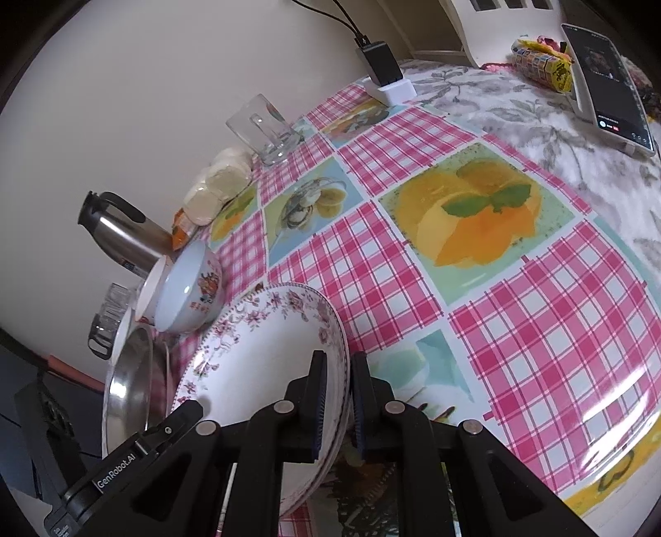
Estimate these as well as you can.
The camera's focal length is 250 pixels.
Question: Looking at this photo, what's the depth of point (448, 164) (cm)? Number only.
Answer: 17.9

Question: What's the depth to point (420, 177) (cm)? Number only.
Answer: 18.9

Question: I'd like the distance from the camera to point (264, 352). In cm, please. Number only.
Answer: 19.5

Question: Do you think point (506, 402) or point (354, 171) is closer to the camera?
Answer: point (506, 402)

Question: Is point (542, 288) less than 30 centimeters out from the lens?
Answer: Yes

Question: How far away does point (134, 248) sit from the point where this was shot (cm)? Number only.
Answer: 40.8

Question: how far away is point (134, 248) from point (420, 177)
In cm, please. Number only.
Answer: 54.2

